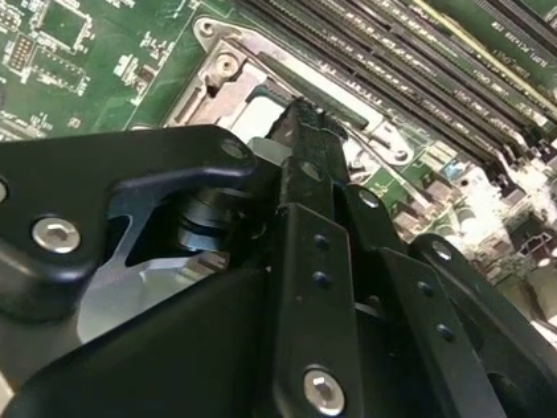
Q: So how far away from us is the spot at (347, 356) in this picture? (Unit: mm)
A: 72 millimetres
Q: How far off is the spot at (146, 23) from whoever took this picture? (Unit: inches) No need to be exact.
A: 7 inches
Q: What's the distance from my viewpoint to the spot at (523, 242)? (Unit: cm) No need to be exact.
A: 23 centimetres
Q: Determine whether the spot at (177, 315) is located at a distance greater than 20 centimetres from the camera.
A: no
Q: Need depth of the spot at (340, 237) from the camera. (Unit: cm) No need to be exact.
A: 10 centimetres
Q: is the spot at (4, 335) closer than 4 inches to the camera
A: yes
